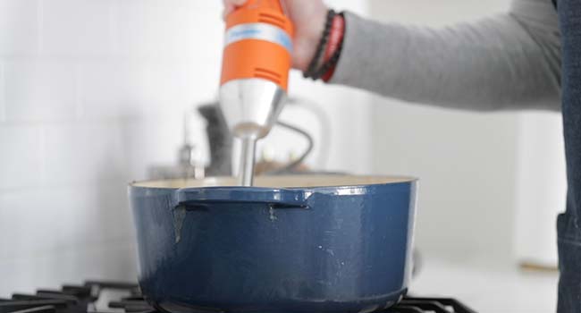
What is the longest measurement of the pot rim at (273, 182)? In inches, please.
About 10.4 inches.
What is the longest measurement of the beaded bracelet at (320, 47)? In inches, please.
About 2.7 inches.
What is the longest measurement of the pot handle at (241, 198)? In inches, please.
About 4.0 inches.
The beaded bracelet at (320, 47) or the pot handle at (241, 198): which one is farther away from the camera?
The beaded bracelet.
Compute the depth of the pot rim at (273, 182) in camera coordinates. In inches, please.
About 43.3 inches.
